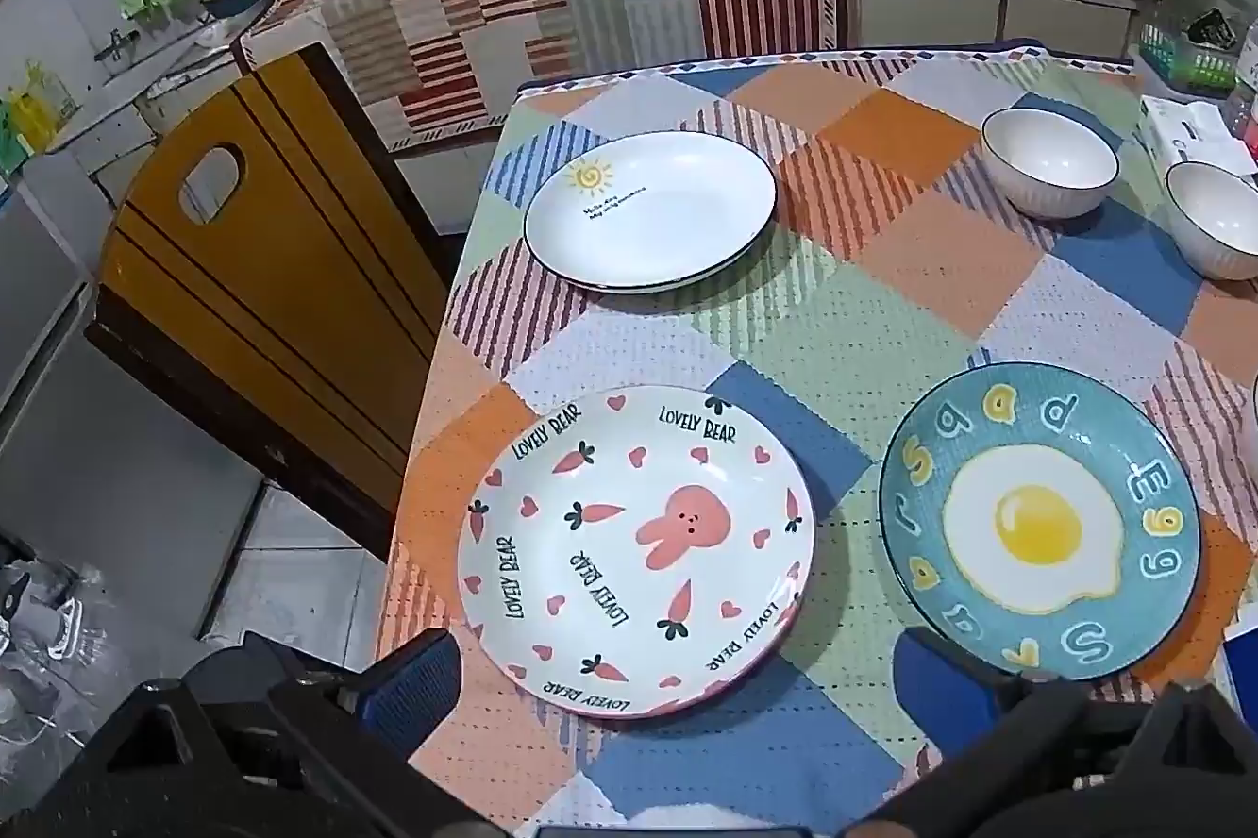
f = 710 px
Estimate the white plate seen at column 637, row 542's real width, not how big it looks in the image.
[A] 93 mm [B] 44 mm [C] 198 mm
C
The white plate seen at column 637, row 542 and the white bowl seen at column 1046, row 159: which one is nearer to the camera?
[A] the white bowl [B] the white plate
B
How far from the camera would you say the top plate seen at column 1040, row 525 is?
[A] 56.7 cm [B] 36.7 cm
B
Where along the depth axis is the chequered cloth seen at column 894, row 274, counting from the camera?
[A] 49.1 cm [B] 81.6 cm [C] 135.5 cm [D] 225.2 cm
A
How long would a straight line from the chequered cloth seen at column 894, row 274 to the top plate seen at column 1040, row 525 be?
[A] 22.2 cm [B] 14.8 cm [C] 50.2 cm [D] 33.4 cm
A
